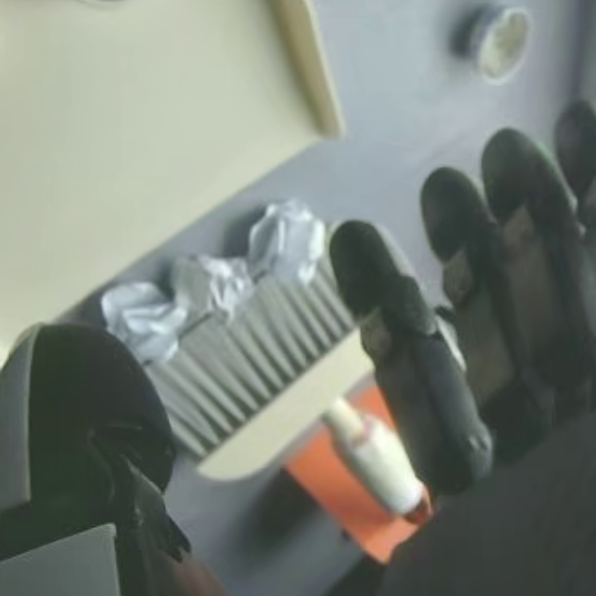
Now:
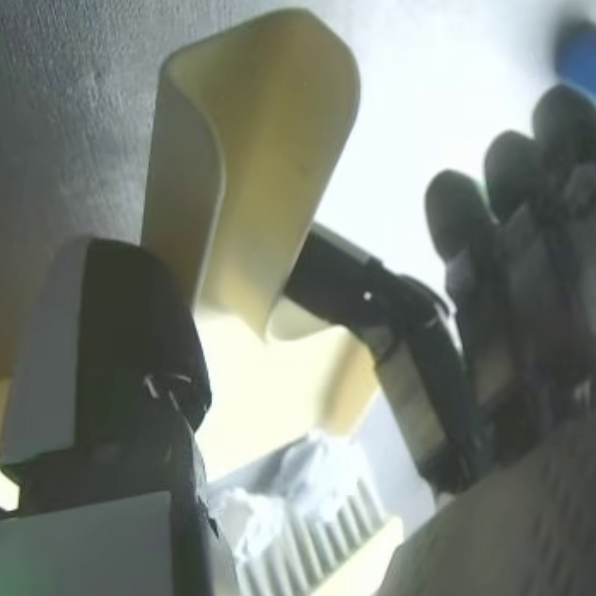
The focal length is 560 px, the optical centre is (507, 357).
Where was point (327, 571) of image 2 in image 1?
[332, 339]
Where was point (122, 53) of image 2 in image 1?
out of view
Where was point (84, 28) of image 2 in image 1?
out of view
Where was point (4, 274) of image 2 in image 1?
out of view
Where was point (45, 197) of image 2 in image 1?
out of view
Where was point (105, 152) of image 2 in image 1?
out of view
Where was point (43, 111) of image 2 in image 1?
out of view
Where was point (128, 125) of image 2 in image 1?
out of view
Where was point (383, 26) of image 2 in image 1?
out of view
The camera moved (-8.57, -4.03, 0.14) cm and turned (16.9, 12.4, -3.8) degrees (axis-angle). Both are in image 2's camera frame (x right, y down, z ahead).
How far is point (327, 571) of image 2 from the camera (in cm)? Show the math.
Same point in image 1: (332, 339)
Lens distortion: small
Corrected for the turn = (332, 339) rotated by (-16.9, -12.4, 3.8) degrees = (173, 497)
Parallax in x = 173 - 327 = -154 px
Pixels from centre = 173 - 507 = -334 px
Depth = (focal length * move right - pixels from centre * move ahead) / parallax = (560 * (-8.57) - (-334) * 0.14) / (-154) = (-4799.2 - (-46.76)) / (-154) = -4752.44 / (-154) = 30.9 cm
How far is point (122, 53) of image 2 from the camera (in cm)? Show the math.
Same point in image 1: out of view, so can't triangulate
Depth ~ 11.7 cm
